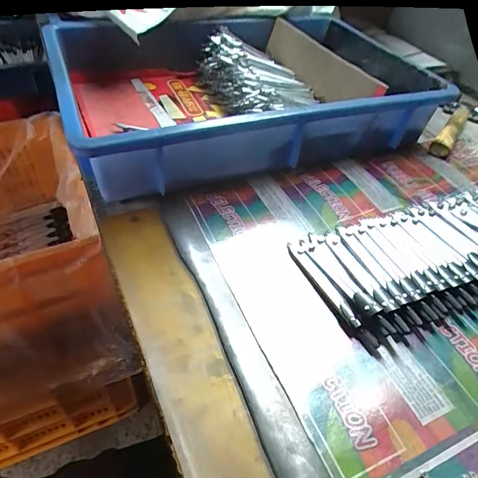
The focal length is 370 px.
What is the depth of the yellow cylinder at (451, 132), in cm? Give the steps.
Endpoints: (466, 106), (435, 156)
Actual span ≈ 8.0 cm
Span in the image = sqrt((466 - 435)^2 + (156 - 106)^2) = 59 px
Depth = focal length * actual span / span in the image = 370 * 8.0 / 59 = 50.2 cm
